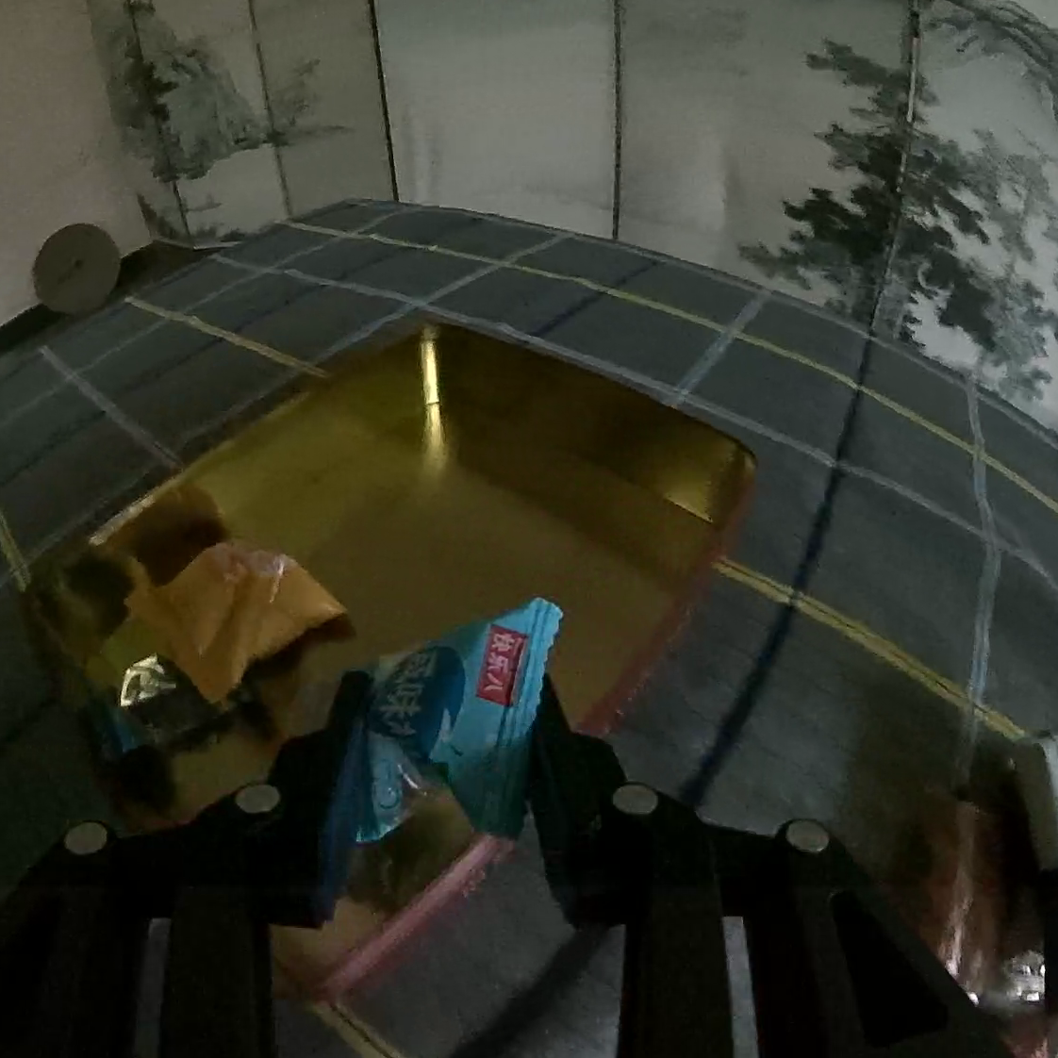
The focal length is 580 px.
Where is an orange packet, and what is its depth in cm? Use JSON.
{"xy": [239, 610], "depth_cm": 19.2}
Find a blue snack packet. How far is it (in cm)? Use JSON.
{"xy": [455, 714], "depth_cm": 10.6}
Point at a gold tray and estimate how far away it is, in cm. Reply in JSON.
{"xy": [550, 412], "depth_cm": 27.0}
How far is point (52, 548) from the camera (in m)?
0.270
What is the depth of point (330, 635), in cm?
22.1
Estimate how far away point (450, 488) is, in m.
0.273
